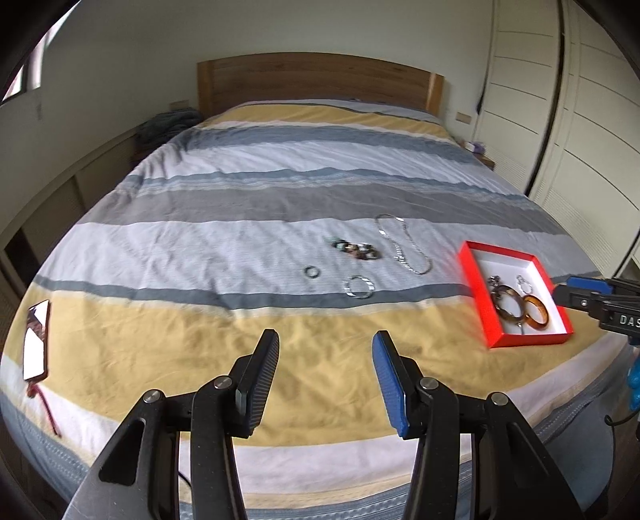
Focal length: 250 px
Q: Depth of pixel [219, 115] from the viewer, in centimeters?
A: 116.4 cm
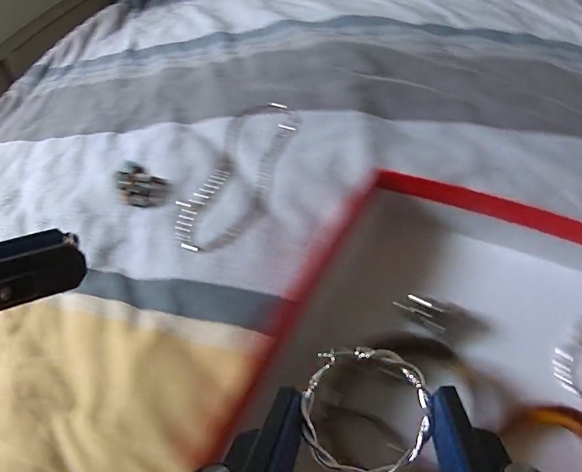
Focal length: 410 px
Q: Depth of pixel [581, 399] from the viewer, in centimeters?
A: 15.5 cm
